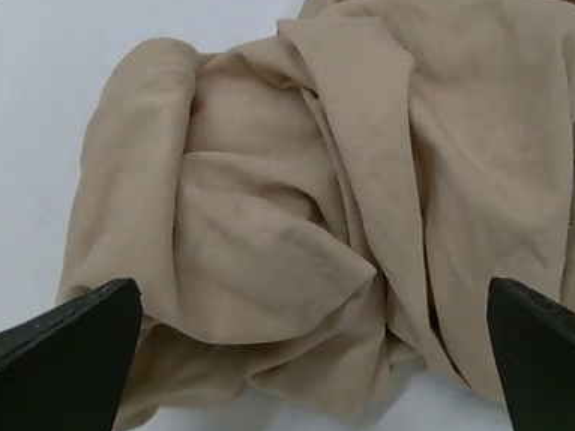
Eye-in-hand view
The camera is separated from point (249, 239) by 0.20 m.
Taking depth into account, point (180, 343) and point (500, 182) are 0.13 m apart.
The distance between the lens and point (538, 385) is 0.11 m.
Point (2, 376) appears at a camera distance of 0.09 m.
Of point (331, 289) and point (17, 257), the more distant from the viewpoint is point (17, 257).
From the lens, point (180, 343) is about 0.23 m away.
